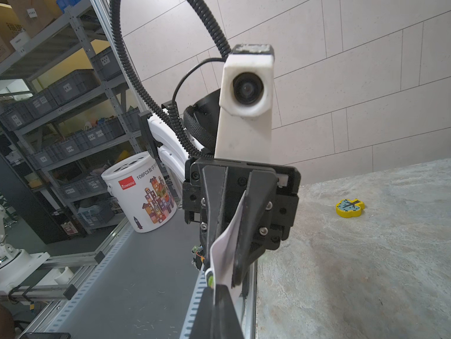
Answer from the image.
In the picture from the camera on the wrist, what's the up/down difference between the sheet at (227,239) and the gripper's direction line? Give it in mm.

10 mm up

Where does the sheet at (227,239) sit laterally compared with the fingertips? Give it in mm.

7 mm to the right

